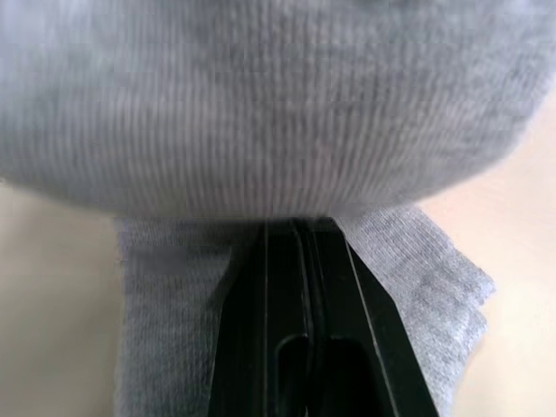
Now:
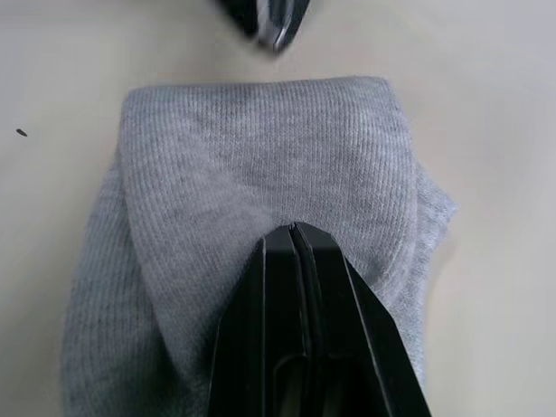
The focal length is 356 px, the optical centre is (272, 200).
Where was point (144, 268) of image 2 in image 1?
moved
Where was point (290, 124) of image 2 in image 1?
hidden
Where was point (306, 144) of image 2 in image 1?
hidden
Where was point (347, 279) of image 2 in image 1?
on the gripper
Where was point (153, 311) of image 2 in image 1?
moved
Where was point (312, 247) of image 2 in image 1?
on the gripper
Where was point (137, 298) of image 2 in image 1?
moved
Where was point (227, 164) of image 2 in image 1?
hidden
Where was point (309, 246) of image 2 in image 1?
on the gripper
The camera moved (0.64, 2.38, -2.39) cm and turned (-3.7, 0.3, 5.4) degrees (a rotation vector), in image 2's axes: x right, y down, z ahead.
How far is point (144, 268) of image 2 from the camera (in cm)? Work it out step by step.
In image 1: it moved, so can't triangulate
Estimated depth ≈ 7.8 cm
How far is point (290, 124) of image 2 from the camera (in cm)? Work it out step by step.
In image 1: hidden, so can't triangulate
Estimated depth ≈ 10.7 cm
